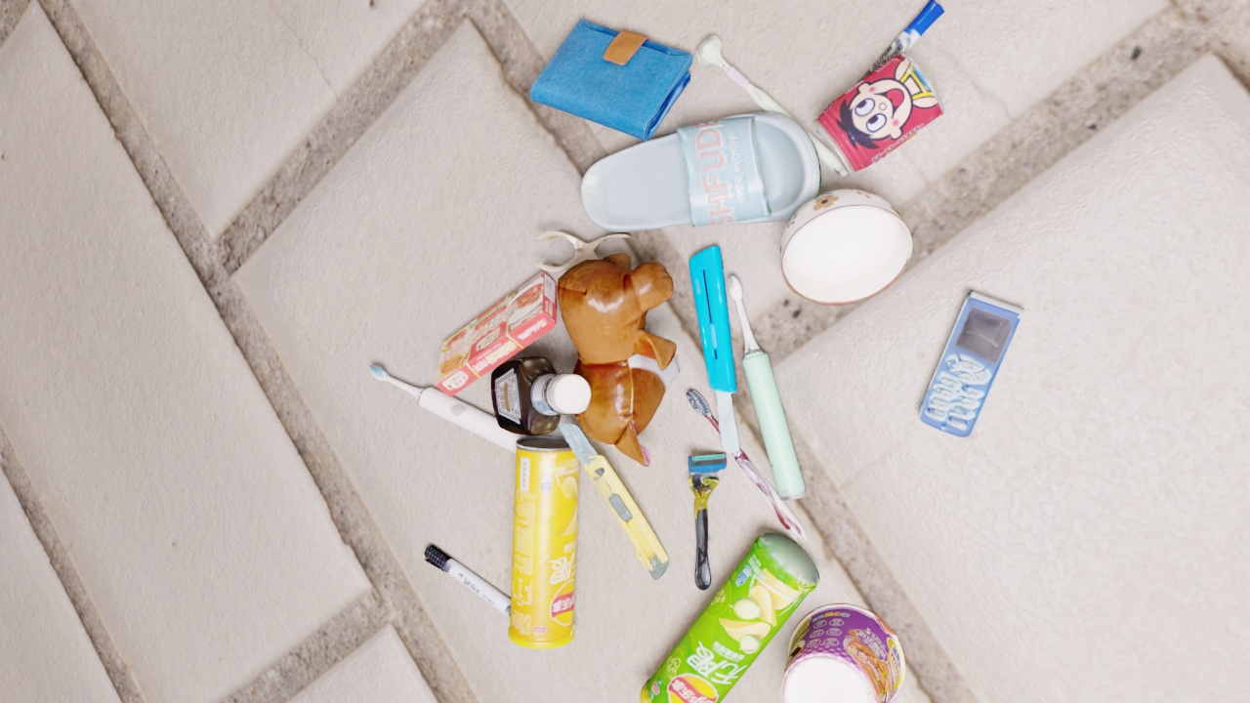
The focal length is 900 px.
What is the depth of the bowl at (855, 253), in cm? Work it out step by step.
Opposite edges: (780, 246), (912, 246)
Real span parallel to the image plane ≈ 11.8 cm
Span in the image = 912 - 780 = 132 px
Depth = focal length × real span / span in the image = 900 × 11.8 / 132 = 80.5 cm
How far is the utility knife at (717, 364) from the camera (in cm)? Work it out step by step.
Opposite edges: (703, 248), (731, 455)
Real span parallel to the image plane ≈ 20.5 cm
Span in the image = √((731 - 703)² + (455 - 248)²) = 209 px
Depth = focal length × real span / span in the image = 900 × 20.5 / 209 = 88.3 cm
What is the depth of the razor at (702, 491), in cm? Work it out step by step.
Opposite edges: (699, 453), (707, 588)
Real span parallel to the image plane ≈ 13.6 cm
Span in the image = √((707 - 699)² + (588 - 453)²) = 135 px
Depth = focal length × real span / span in the image = 900 × 13.6 / 135 = 90.7 cm
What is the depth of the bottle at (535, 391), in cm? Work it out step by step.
Opposite edges: (491, 395), (591, 396)
Real span parallel to the image plane ≈ 9.8 cm
Span in the image = √((591 - 491)² + (396 - 395)²) = 100 px
Depth = focal length × real span / span in the image = 900 × 9.8 / 100 = 88.2 cm
